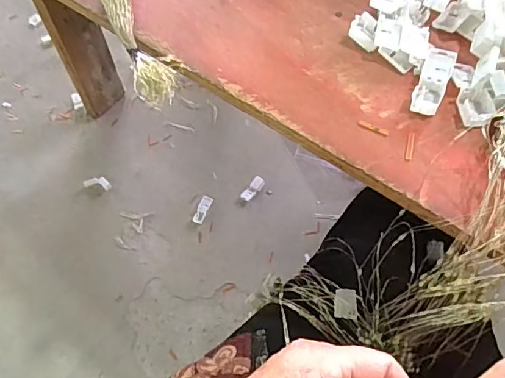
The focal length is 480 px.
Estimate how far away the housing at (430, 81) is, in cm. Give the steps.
Edges: (444, 49), (420, 114)
Real size ≈ 4.9 cm
Size in pixels = sqrt((444 - 420)^2 + (114 - 49)^2) = 69 px
Distance from the camera = focal length * real size / size in pixels = 480 * 4.9 / 69 = 34.1 cm
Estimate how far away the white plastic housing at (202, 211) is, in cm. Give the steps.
Edges: (209, 196), (195, 223)
Real size ≈ 5.7 cm
Size in pixels = sqrt((209 - 195)^2 + (223 - 196)^2) = 30 px
Distance from the camera = focal length * real size / size in pixels = 480 * 5.7 / 30 = 91.2 cm
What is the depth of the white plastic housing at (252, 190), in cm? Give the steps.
Edges: (262, 178), (243, 201)
Real size ≈ 5.7 cm
Size in pixels = sqrt((262 - 243)^2 + (201 - 178)^2) = 30 px
Distance from the camera = focal length * real size / size in pixels = 480 * 5.7 / 30 = 91.2 cm
